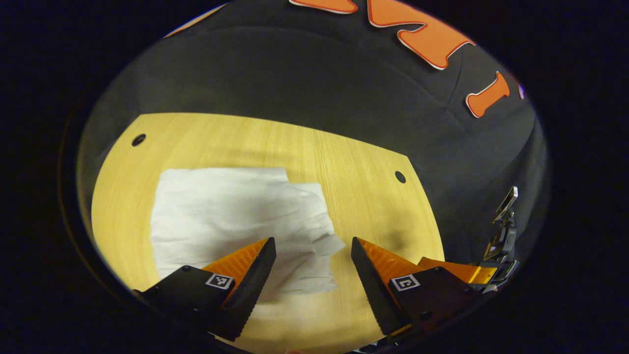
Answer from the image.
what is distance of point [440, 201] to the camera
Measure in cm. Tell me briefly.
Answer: Looks like 51.0 centimeters.
